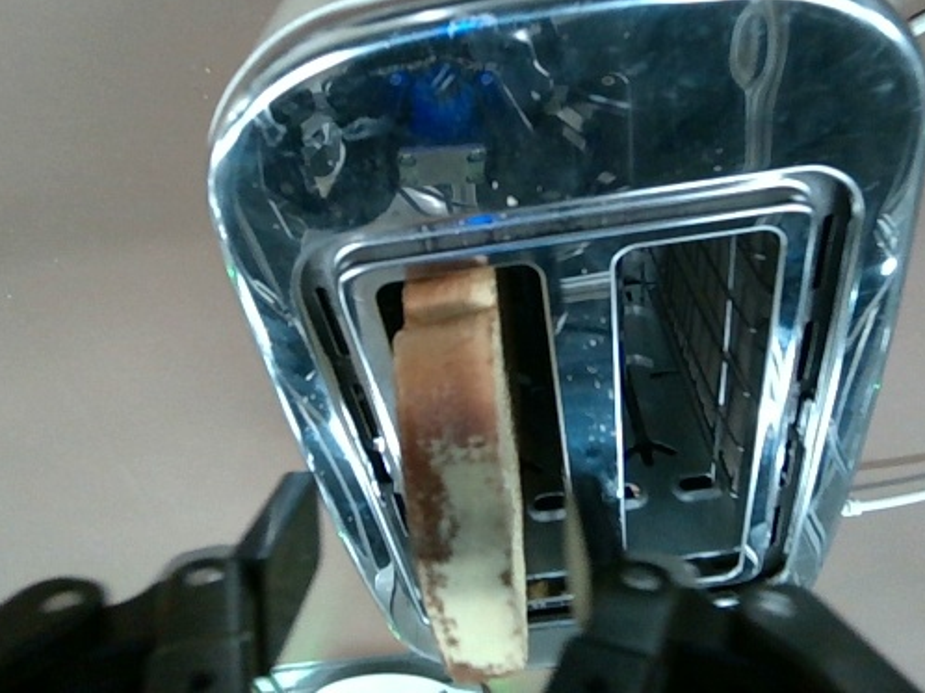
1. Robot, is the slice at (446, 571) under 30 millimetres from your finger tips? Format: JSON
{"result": true}
